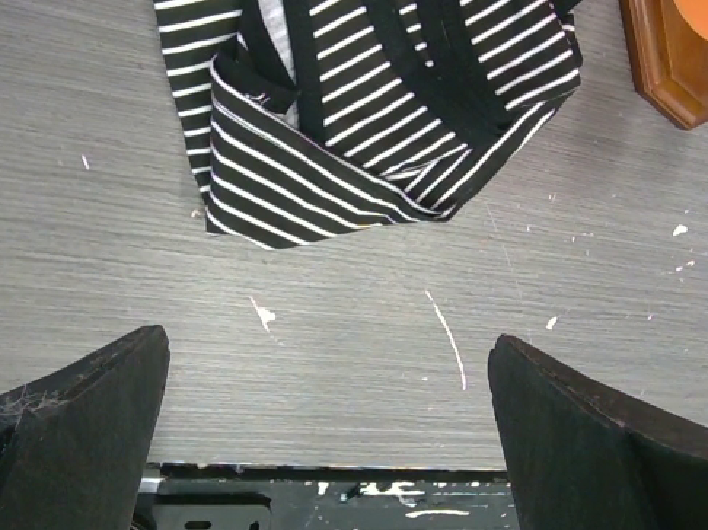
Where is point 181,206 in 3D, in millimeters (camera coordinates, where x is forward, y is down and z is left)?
(288, -30, 88)

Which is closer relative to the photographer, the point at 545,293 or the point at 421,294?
the point at 421,294

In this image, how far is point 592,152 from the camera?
34.7 centimetres

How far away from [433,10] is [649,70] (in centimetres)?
13.9

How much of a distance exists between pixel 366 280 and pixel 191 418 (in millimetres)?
129

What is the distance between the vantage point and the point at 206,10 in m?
0.250

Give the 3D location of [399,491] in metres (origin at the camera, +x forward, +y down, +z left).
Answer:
(0.386, 0.155, -0.031)

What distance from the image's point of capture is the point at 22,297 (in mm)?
279

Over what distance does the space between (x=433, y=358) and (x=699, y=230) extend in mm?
204

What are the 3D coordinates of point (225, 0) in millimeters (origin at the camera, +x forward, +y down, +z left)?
(251, -117, 57)

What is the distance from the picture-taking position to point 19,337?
285 mm

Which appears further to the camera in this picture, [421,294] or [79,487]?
[421,294]

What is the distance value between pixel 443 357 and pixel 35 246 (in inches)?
9.45

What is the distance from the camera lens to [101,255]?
28.4 centimetres

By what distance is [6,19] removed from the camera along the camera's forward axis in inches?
9.55

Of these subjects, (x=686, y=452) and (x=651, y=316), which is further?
(x=651, y=316)

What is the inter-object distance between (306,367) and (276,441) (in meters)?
0.053

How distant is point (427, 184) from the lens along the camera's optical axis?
311 mm

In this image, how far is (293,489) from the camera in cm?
36.1

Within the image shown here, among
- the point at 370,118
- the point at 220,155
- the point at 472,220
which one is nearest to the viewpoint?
the point at 220,155

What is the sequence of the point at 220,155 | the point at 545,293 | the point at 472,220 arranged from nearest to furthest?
1. the point at 220,155
2. the point at 472,220
3. the point at 545,293

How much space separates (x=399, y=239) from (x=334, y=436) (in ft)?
0.432

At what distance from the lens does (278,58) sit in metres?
0.262
